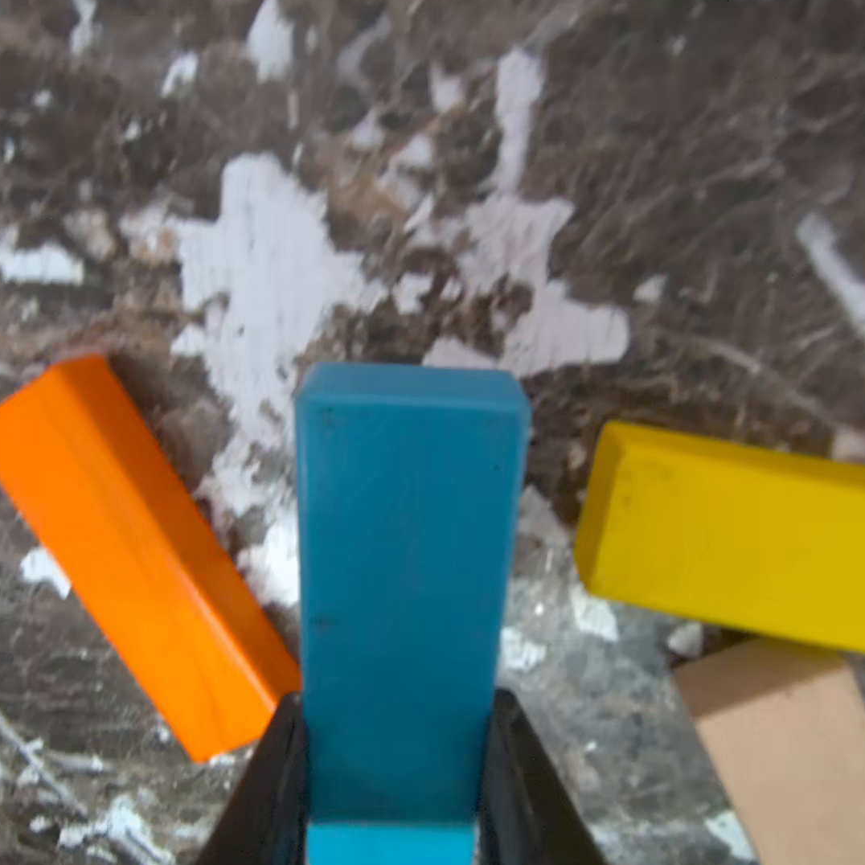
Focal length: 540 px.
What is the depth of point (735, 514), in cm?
9.5
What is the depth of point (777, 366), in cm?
10.2
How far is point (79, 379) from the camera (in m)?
0.111
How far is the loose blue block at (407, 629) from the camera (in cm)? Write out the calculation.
Real span ≈ 2.7 cm
Endpoints: (301, 627), (501, 632)
Apparent span = sqrt((501 - 301)^2 + (632 - 627)^2) = 200 px
Depth = focal length * real span / apparent span = 540 * 2.7 / 200 = 7.3 cm
